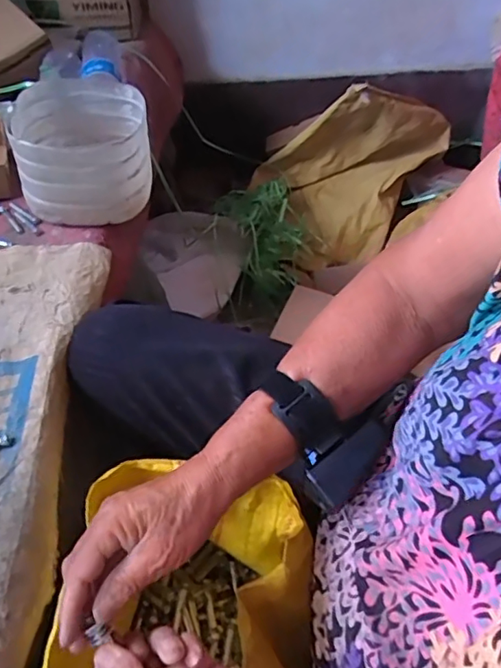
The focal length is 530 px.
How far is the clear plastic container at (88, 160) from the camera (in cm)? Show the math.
Edge pixels: (91, 74), (90, 227)
True span ≈ 19.2 cm
Apparent span = sqrt((91 - 90)^2 + (227 - 74)^2) = 153 px
Depth = focal length * true span / apparent span = 530 * 19.2 / 153 = 66.5 cm
